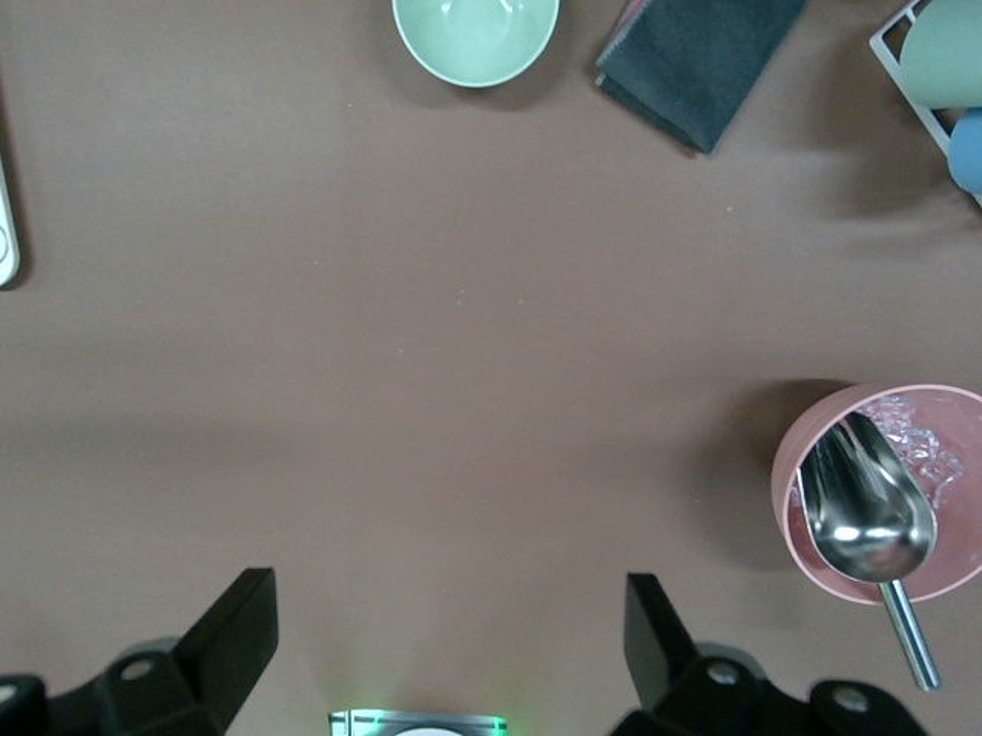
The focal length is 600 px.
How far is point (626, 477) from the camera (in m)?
0.578
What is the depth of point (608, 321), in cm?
53.9
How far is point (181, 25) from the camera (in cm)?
48.0
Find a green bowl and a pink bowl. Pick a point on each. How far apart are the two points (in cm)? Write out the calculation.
Green bowl: pixel (468, 42), depth ≈ 46.8 cm
Pink bowl: pixel (945, 410), depth ≈ 51.0 cm
Difference in the image plane ≈ 50.7 cm
Depth difference = 51.0 − 46.8 = 4.2 cm
Straight-line distance = √(difference in the image plane² + depth difference²) = √(50.7² + 4.2²) = 50.9 cm
